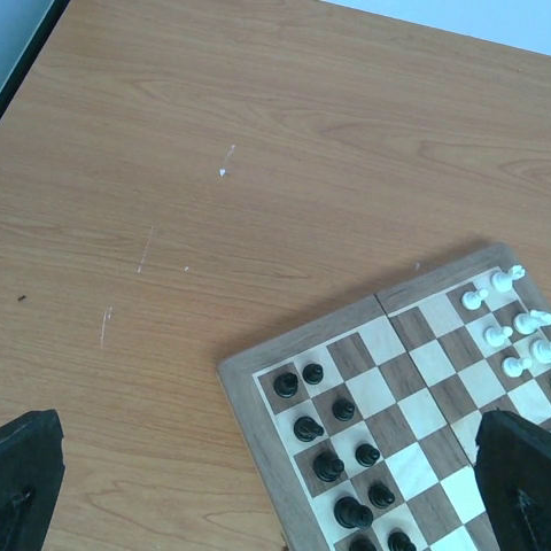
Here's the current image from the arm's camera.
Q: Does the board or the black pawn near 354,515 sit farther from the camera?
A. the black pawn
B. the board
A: B
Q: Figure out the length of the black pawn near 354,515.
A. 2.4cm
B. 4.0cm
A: A
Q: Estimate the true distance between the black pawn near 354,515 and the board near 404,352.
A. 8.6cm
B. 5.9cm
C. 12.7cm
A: C
